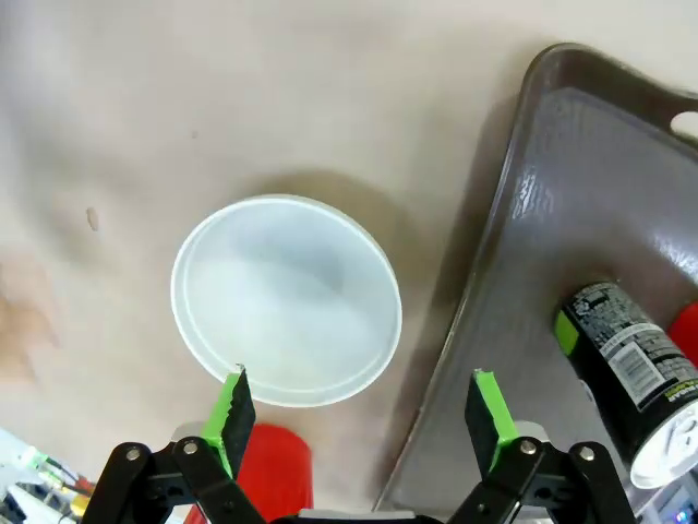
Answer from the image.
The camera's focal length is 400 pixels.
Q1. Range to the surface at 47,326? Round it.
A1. It's roughly 27 centimetres from the lens.

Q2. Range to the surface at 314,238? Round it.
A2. It's roughly 22 centimetres from the lens.

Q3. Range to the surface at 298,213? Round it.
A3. It's roughly 21 centimetres from the lens.

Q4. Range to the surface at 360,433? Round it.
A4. It's roughly 27 centimetres from the lens.

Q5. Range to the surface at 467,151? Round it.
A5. It's roughly 19 centimetres from the lens.

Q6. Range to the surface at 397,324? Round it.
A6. It's roughly 18 centimetres from the lens.

